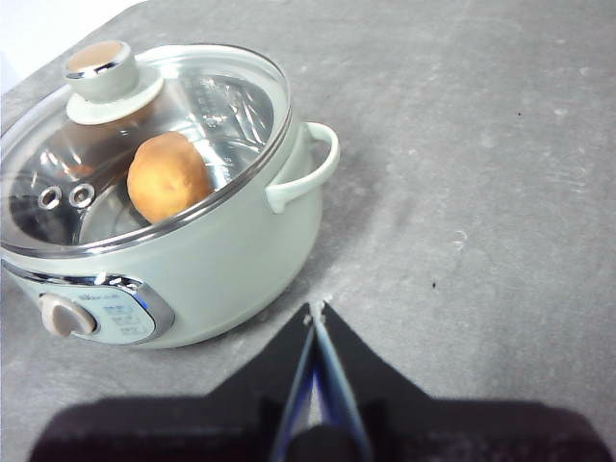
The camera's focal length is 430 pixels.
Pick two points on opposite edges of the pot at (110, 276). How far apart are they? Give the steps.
Physical size ≈ 25.1 cm
Opposite edges: (163, 346), (174, 45)
Size in the image = √((174 − 163)² + (346 − 45)²) = 301 px
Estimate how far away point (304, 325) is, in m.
0.110
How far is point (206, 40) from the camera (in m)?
0.740
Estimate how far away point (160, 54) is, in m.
0.374
